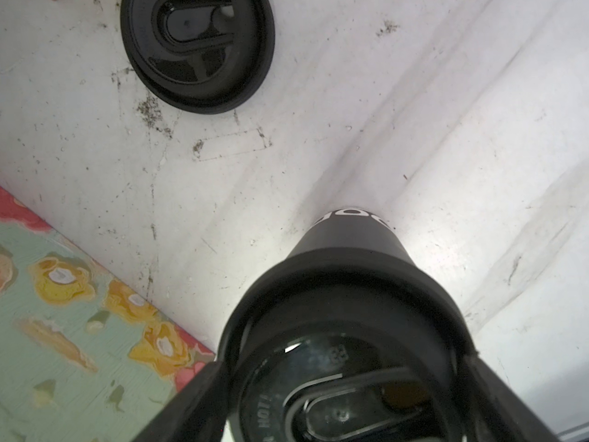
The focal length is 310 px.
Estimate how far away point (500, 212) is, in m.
0.205
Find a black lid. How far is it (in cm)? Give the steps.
Position in the image: (196, 13)
Edges: (121, 25), (273, 25)
Apparent size = 273 − 121 = 152 px
True size ≈ 8.4 cm
Distance from the camera = focal length × true size ÷ apparent size = 310 × 8.4 ÷ 152 = 17.1 cm
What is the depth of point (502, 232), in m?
0.208
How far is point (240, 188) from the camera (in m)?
0.208
